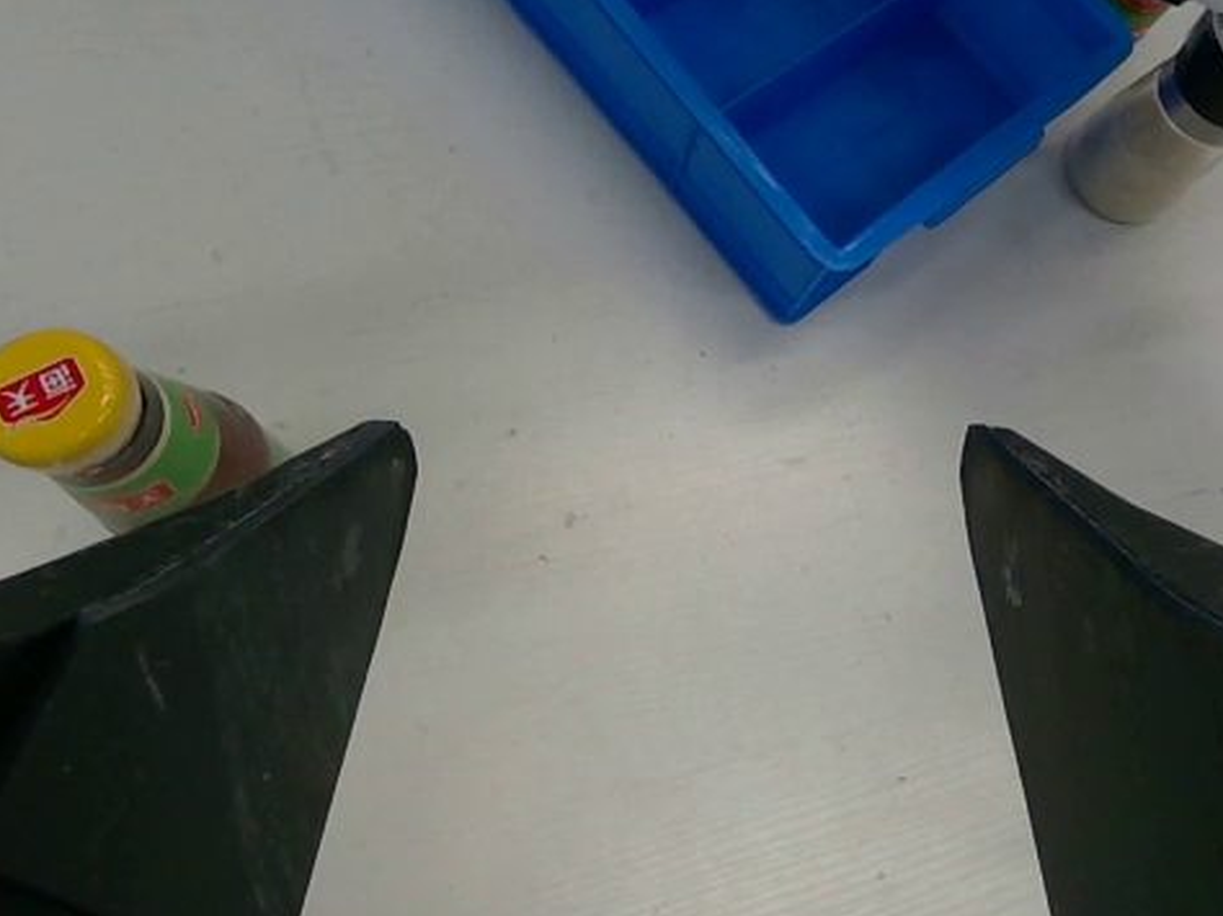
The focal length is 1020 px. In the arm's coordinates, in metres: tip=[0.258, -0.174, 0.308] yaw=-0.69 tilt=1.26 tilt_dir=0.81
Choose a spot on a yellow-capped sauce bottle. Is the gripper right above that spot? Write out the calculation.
Yellow-capped sauce bottle: pixel (145, 445)
Where the gripper would land: (553, 625)
Offset right in the picture ≈ -0.115 m
Offset up in the picture ≈ 0.027 m
Picture right, in the arm's axes = (cos(yaw), sin(yaw)) = (cos(-0.69), sin(-0.69)) = (0.771, -0.637)
Picture up, in the arm's axes = (-sin(yaw), cos(yaw)) = (0.637, 0.771)
Move = offset right × picture right + offset up × picture up = -0.115 × (0.771, -0.637) + 0.027 × (0.637, 0.771) = (-0.071, 0.094) m
New position = tip + move = (0.258, -0.174) + (-0.071, 0.094) = (0.187, -0.080) m
Length of the move = √((-0.071)² + 0.094²) = 0.118 m
Lined up (within 0.02 m)? 0.118 ≥ 0.02, so no
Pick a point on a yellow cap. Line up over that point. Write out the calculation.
Yellow cap: pixel (58, 398)
Where the gripper would land: (553, 625)
Offset right in the picture ≈ -0.128 m
Offset up in the picture ≈ 0.031 m
Picture right, in the arm's axes = (cos(yaw), sin(yaw)) = (cos(-0.69), sin(-0.69)) = (0.771, -0.637)
Picture up, in the arm's axes = (-sin(yaw), cos(yaw)) = (0.637, 0.771)
Move = offset right × picture right + offset up × picture up = -0.128 × (0.771, -0.637) + 0.031 × (0.637, 0.771) = (-0.079, 0.105) m
New position = tip + move = (0.258, -0.174) + (-0.079, 0.105) = (0.179, -0.069) m
Length of the move = √((-0.079)² + 0.105²) = 0.131 m
Lined up before the move (within 0.02 m)? 0.131 ≥ 0.02, so no
